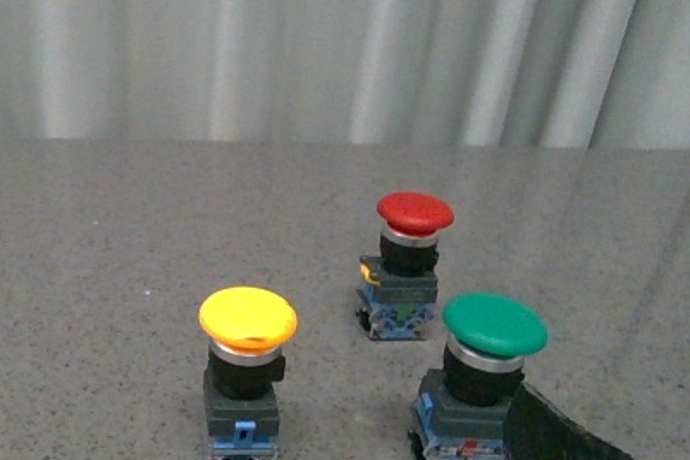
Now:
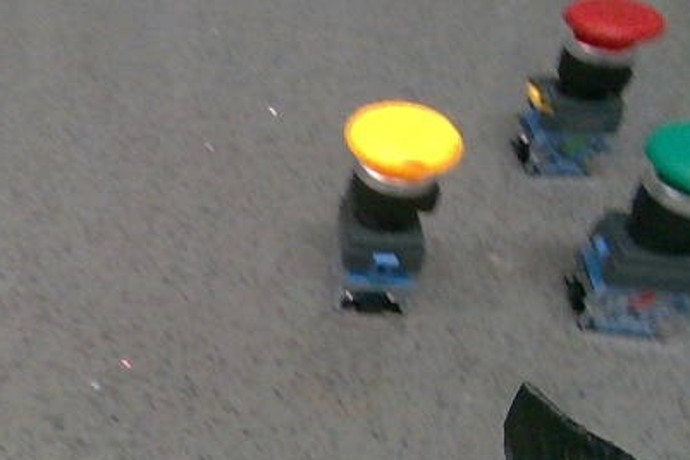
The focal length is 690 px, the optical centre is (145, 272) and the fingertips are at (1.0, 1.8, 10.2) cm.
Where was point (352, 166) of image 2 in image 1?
[209, 343]
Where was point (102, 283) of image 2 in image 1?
out of view
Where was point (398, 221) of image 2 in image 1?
[253, 390]
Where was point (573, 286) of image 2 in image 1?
[414, 439]
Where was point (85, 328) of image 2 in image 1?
out of view
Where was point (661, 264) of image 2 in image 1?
[475, 415]
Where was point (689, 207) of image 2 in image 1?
[486, 363]
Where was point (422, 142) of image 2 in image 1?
[262, 319]
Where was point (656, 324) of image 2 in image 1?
out of view
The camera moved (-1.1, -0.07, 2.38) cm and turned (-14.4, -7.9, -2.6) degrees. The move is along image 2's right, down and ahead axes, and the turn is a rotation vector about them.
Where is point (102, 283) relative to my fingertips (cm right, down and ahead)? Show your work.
In image 1: out of view, so can't triangulate
Depth by eye ≈ 29.2 cm
Right of the camera = (x - centre x) * depth / focal length = (102 - 145) * 29.2 / 690 = -1.8 cm
Down from the camera = (y - centre y) * depth / focal length = (283 - 272) * 29.2 / 690 = 0.5 cm
From the fingertips = (right, down, depth) - fingertips = (-1.8, 0.5, 29.2) - (1.0, 1.8, 10.2) = (-2.8, -1.3, 19.0) cm
Would closing now pinch that exact spot? no
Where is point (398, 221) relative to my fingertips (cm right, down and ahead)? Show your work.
In image 1: (253, 390)
Lens distortion: small
With the camera's turn undone = (253, 390) rotated by (14.4, 7.9, 2.6) degrees = (350, 223)
Parallax in x = 350 - 398 = -48 px
Pixels from centre = 350 - 145 = 205 px
Depth = (focal length * move right - pixels from centre * move ahead) / parallax = (690 * (-1.1) - 205 * 2.38) / (-48) = (-759 - 487.9) / (-48) = -1246.9 / (-48) = 26.0 cm
Right of the camera = (x - centre x) * depth / focal length = (398 - 145) * 26.0 / 690 = 9.5 cm
Down from the camera = (y - centre y) * depth / focal length = (221 - 272) * 26.0 / 690 = -1.9 cm
From the fingertips = (right, down, depth) - fingertips = (9.5, -1.9, 26.0) - (1.0, 1.8, 10.2) = (8.5, -3.7, 15.8) cm
Would closing now pinch that exact spot? no
